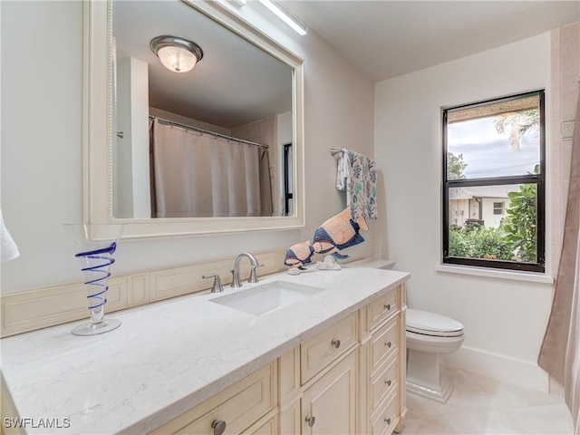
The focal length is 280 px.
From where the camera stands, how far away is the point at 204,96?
4.25 ft

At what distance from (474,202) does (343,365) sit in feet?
6.12

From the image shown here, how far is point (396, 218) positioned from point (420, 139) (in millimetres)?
714

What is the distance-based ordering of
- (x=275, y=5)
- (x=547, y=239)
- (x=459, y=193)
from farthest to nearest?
(x=459, y=193), (x=547, y=239), (x=275, y=5)

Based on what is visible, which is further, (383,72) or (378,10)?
(383,72)

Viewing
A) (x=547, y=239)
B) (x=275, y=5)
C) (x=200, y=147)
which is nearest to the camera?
(x=200, y=147)

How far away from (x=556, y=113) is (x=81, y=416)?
2756 mm

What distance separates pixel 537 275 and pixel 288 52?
224cm

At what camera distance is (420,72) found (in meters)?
2.41

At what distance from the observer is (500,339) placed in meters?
2.08

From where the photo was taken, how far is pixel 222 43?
4.39ft

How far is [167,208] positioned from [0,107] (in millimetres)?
552

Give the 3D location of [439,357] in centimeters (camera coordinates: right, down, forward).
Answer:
(107, 100, 199)

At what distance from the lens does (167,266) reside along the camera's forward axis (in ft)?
3.79

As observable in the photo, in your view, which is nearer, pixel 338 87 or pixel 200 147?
pixel 200 147

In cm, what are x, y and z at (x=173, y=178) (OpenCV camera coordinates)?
(-49, -17, 118)

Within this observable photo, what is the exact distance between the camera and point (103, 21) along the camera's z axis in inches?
38.0

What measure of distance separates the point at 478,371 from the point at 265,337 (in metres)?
2.19

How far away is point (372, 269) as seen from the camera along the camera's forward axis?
1.66 metres

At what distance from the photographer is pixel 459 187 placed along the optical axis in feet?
7.53

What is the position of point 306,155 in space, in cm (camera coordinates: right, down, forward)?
(11, -41, 185)

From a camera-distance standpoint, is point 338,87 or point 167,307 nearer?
point 167,307

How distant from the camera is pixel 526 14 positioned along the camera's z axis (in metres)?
1.73
